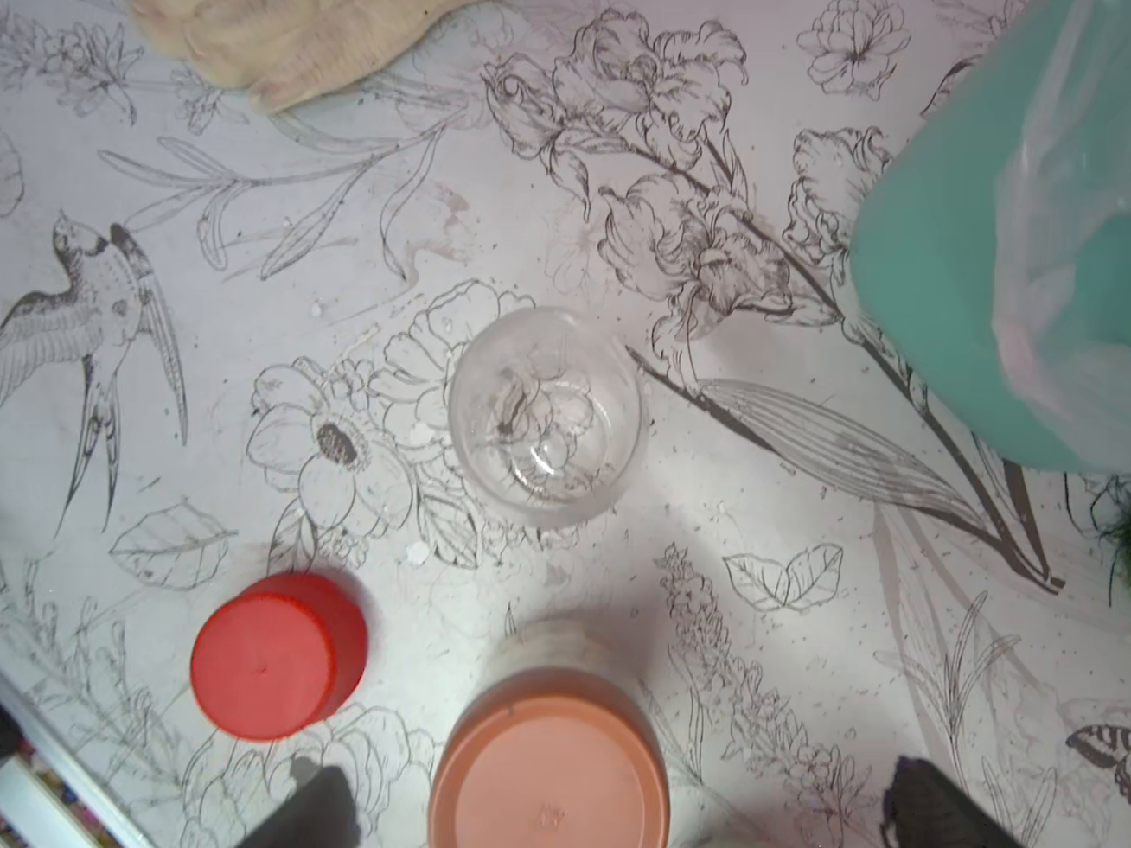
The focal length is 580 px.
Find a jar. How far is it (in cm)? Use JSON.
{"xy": [547, 793], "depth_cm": 19.6}
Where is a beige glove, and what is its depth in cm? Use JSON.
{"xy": [288, 29], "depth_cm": 29.5}
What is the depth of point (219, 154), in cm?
30.0
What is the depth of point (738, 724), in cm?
31.4
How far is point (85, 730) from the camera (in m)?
0.287
